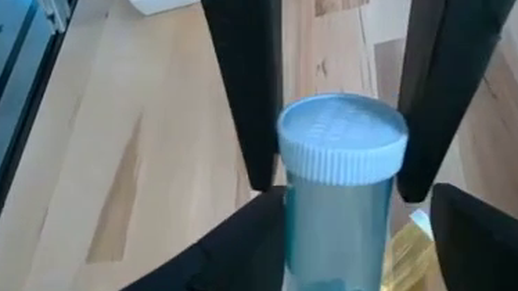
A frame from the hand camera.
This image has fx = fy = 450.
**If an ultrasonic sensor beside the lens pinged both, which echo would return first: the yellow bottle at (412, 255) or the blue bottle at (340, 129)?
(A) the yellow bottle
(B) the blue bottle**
B

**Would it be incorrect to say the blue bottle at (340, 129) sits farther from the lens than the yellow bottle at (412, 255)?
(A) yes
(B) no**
A

